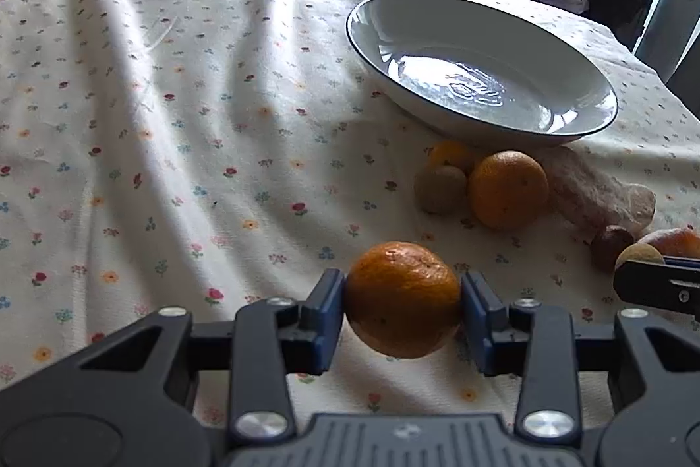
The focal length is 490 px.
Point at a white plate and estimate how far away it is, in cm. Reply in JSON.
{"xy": [475, 70], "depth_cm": 39.3}
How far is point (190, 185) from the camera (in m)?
0.234
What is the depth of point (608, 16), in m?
1.203
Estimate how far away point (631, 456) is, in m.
0.050
